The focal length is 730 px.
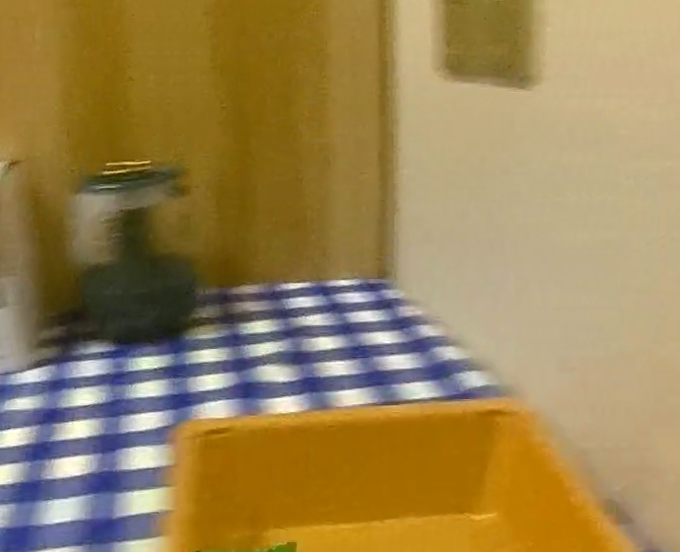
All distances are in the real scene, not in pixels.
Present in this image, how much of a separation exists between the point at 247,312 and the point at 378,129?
9.95 inches

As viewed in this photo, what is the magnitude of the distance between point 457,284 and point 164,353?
27.8 centimetres

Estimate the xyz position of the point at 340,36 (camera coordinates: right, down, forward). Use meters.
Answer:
(0.005, -0.262, 0.778)

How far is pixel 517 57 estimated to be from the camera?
52.9cm

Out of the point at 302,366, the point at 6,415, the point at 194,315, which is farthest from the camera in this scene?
the point at 194,315

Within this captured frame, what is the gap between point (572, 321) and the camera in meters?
0.491

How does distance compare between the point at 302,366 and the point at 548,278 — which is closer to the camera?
the point at 548,278

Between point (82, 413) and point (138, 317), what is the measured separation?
0.455 feet

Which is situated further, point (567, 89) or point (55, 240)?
point (55, 240)

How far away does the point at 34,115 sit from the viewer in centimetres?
71.4

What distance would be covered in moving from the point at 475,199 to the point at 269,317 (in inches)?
9.75

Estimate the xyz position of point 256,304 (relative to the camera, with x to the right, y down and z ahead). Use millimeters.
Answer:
(-88, 29, 784)

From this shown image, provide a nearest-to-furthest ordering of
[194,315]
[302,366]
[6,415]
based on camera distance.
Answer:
[6,415]
[302,366]
[194,315]

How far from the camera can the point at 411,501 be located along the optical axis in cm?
42.8

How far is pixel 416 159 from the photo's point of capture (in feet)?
2.522

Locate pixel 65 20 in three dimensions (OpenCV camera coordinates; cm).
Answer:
(-26.8, -27.6, 69.6)

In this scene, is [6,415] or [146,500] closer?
[146,500]

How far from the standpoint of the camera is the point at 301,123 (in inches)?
31.27

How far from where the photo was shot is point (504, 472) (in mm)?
425

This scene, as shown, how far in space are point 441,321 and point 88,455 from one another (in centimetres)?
37.2

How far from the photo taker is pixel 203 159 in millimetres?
778

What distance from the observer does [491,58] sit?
57.1 centimetres

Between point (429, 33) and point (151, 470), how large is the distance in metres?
0.480
